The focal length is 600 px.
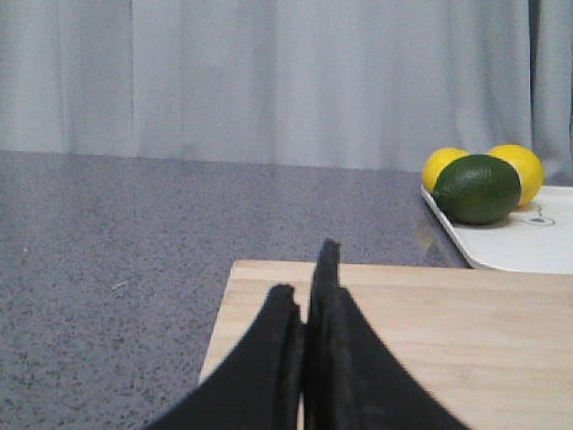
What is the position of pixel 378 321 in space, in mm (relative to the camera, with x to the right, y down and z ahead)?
(53, 61, 349)

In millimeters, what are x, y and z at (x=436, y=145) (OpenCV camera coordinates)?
(199, -92, 789)

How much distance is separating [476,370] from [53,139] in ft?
2.165

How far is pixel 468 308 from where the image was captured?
0.369 metres

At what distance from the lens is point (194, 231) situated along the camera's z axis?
53.6cm

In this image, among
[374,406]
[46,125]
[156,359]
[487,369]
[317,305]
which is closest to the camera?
[374,406]

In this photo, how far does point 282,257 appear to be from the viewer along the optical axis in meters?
0.484

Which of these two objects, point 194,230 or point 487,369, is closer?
point 487,369

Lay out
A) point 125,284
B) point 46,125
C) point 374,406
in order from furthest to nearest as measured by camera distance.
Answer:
point 46,125, point 125,284, point 374,406

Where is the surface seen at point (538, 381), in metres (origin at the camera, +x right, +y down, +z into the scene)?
(0.124, 0.082, 0.295)

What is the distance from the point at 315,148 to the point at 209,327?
1.509 ft

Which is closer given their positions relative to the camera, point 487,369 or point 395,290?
point 487,369

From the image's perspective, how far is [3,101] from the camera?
0.784 m

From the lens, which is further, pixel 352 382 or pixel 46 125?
pixel 46 125

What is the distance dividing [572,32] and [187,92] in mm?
492

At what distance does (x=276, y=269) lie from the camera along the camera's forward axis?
415mm

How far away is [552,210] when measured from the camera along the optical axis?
25.10 inches

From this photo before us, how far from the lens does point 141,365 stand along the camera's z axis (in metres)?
0.328

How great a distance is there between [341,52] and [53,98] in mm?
371

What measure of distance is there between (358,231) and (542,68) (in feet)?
1.253

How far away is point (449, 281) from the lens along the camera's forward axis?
1.332ft

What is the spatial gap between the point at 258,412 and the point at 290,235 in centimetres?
46.4

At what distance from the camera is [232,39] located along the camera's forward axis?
75.0 centimetres
